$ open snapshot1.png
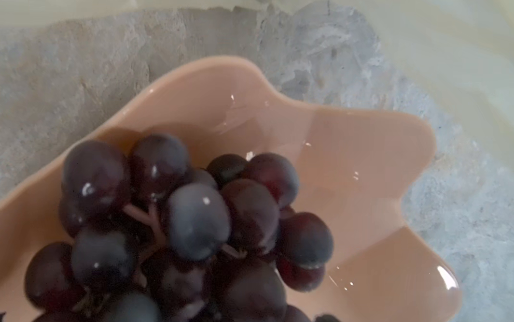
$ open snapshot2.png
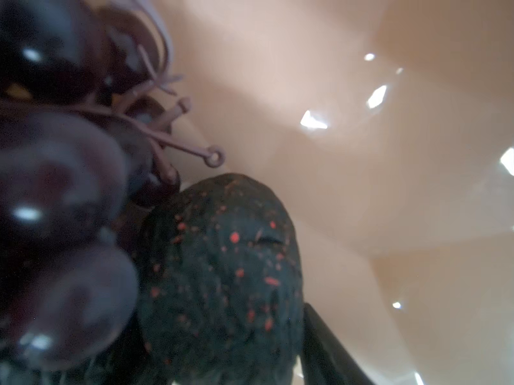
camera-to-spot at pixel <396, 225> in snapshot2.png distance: 0.092 metres
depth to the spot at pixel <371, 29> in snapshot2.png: 0.065 metres
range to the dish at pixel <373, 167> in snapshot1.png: 0.164 metres
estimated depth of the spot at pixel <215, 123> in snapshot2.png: 0.069 metres
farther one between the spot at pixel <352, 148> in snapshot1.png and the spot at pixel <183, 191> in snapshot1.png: The spot at pixel <352, 148> in snapshot1.png
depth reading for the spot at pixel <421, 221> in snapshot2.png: 0.091 metres
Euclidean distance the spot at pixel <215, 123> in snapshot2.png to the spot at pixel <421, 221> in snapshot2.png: 0.088 metres
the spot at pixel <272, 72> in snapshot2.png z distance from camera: 0.066 metres
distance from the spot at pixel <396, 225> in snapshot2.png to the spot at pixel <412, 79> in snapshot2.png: 0.051 metres
